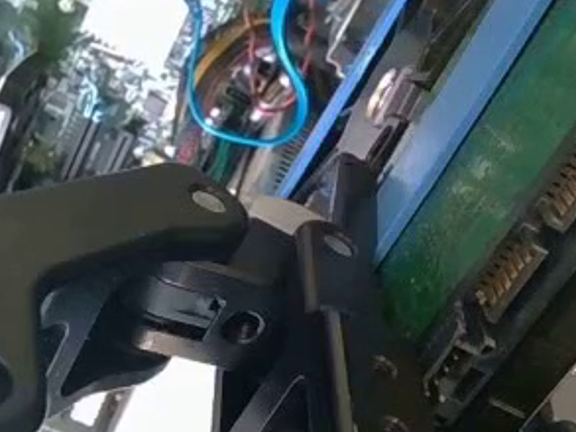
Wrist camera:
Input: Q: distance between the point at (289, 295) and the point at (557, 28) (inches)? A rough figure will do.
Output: 2 in
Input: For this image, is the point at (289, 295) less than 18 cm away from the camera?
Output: Yes
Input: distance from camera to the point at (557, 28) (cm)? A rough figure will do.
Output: 11 cm
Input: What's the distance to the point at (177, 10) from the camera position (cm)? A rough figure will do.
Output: 42 cm
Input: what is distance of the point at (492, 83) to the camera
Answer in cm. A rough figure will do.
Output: 12 cm
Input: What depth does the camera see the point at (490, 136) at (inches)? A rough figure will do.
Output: 5 in
